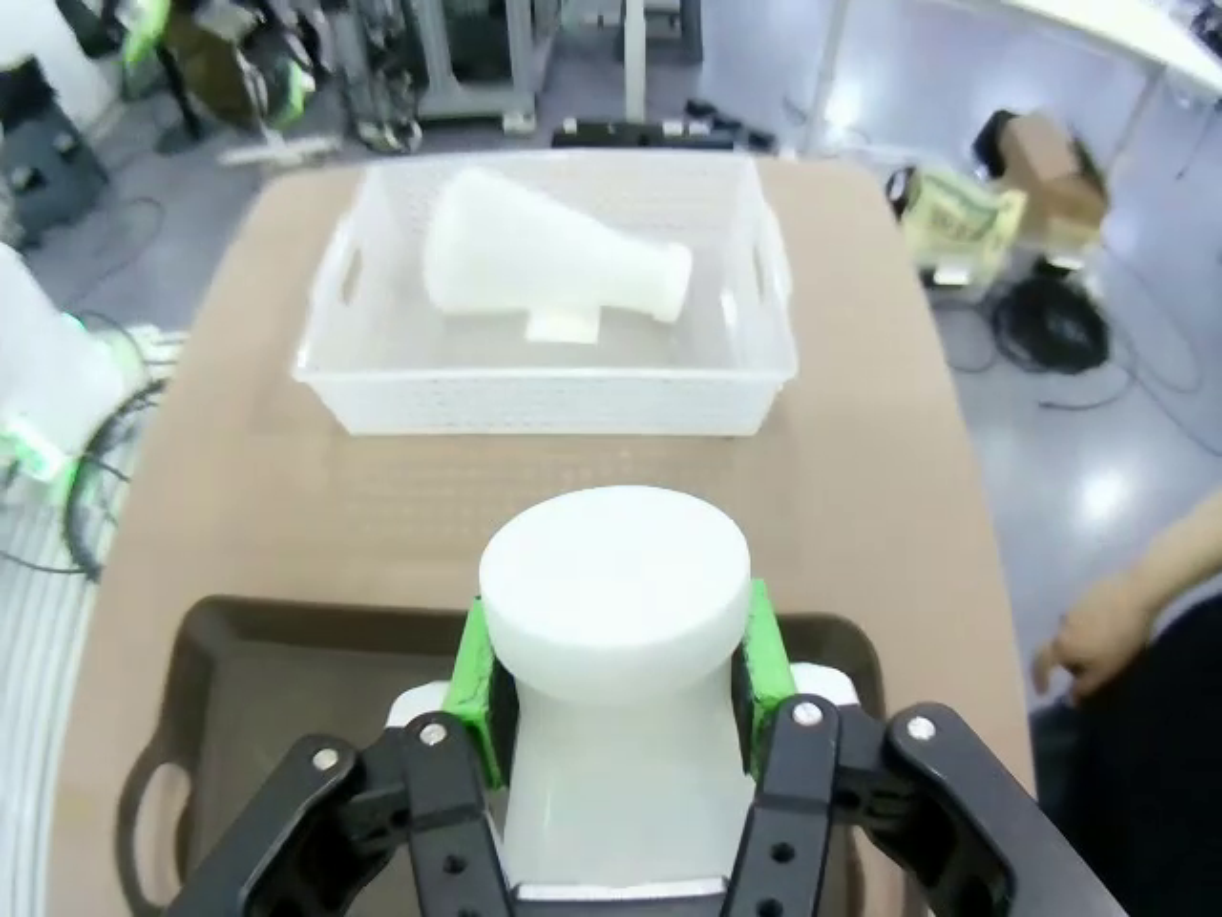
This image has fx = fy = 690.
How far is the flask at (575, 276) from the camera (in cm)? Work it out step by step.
Physical size ≈ 17.1 cm
Opposite edges: (428, 229), (681, 310)
Apparent size = sqrt((681 - 428)^2 + (310 - 229)^2) = 266 px
Distance = focal length * physical size / apparent size = 690 * 17.1 / 266 = 44.4 cm
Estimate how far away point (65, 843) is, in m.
0.290
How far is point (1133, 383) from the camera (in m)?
1.545
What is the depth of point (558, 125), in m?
2.005
